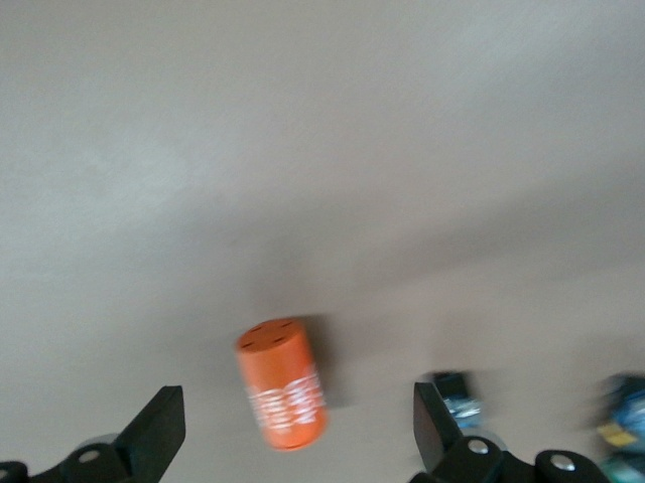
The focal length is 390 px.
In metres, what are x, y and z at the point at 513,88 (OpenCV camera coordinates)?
(0.107, -0.090, 0.220)

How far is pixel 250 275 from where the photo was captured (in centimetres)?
27.5

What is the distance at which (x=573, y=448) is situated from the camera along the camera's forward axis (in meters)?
0.28

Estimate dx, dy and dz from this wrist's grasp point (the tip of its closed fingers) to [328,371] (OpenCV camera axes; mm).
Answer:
(12, 32, 127)

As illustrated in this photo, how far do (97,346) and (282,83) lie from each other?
24.9 centimetres

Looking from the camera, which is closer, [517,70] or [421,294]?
[517,70]

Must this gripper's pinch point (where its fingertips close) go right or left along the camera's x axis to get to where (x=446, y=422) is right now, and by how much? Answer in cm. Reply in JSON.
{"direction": "right", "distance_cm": 4.8}

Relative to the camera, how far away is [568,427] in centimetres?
28.0

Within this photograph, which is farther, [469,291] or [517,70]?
[469,291]

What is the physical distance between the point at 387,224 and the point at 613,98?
0.14 metres

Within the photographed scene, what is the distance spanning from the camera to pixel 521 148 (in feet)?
0.75

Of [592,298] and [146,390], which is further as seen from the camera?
[146,390]

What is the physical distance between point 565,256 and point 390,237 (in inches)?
4.35

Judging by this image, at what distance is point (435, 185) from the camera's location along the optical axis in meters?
0.24

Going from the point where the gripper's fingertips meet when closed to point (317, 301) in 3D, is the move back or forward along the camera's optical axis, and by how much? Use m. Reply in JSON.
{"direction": "forward", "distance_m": 0.111}

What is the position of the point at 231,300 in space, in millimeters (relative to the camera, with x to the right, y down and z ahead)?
(-68, 40, 283)

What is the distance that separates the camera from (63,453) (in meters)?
0.35

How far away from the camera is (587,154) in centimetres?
22.6

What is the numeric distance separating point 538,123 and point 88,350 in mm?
361

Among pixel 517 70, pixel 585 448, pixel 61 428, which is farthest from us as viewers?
pixel 61 428

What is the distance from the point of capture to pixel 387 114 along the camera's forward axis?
0.763ft

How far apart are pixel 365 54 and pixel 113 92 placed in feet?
0.53

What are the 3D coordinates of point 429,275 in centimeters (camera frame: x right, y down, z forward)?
(6.9, 1.9, 25.9)

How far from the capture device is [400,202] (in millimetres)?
247

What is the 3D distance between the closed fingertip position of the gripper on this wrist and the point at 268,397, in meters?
0.10

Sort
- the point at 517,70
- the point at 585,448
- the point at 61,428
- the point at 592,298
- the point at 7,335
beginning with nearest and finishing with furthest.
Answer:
1. the point at 517,70
2. the point at 592,298
3. the point at 585,448
4. the point at 7,335
5. the point at 61,428

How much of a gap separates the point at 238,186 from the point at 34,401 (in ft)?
0.89
